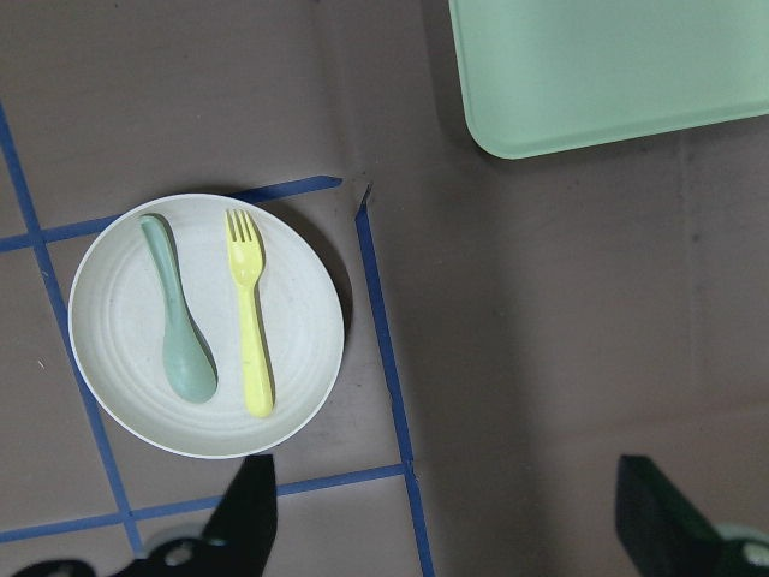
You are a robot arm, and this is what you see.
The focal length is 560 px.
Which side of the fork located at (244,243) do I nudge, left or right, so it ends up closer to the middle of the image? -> Left.
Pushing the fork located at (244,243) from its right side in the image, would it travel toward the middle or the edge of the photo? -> The edge.
